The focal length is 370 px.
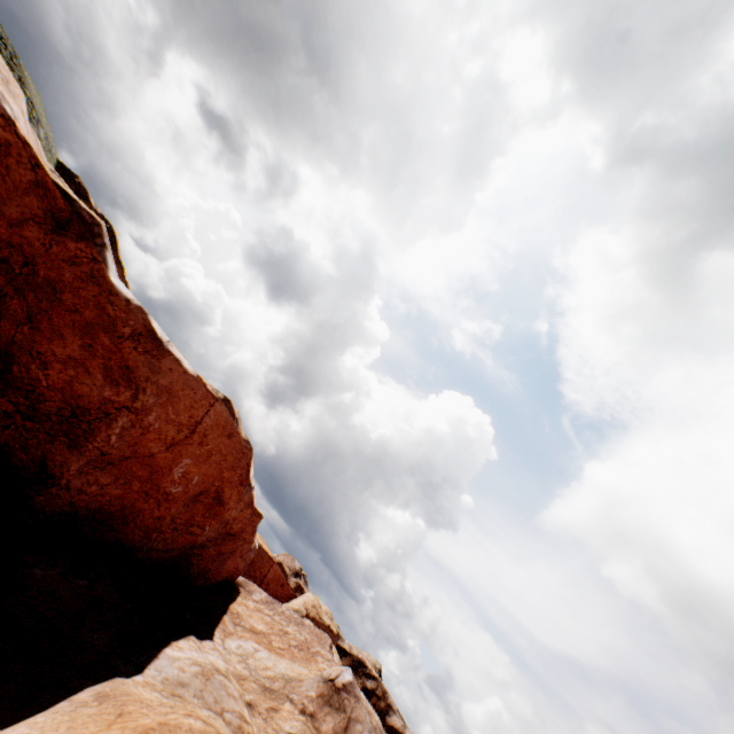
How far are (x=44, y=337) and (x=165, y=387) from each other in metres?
4.19

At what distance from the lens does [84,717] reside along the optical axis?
30.2 ft

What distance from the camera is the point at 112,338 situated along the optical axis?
1348 cm

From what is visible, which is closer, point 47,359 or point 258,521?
point 47,359

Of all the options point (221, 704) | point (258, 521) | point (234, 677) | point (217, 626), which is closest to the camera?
point (221, 704)

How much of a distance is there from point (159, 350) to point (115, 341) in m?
1.47

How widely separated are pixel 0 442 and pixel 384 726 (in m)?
50.8

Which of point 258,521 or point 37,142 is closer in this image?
point 37,142

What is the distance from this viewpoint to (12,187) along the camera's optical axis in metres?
11.9

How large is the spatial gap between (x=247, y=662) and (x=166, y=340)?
18.5m

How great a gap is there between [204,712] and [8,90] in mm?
22414

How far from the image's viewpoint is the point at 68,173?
49.3m

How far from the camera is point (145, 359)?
46.1 feet

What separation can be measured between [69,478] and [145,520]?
481cm

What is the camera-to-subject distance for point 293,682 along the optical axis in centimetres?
1948

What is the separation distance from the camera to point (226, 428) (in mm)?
18578

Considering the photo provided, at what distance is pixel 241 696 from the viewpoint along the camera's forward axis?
1590cm

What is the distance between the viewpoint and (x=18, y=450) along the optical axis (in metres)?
14.1

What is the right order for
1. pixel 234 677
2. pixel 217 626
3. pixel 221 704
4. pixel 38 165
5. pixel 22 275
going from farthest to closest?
1. pixel 217 626
2. pixel 234 677
3. pixel 221 704
4. pixel 22 275
5. pixel 38 165

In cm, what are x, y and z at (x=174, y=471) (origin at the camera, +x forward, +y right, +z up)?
(1755, -918, -502)

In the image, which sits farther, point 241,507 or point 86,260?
point 241,507

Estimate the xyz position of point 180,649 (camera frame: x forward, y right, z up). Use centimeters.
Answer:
(1516, -770, -1168)

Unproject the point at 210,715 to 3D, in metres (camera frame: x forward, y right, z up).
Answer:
(12.47, -5.32, -11.83)
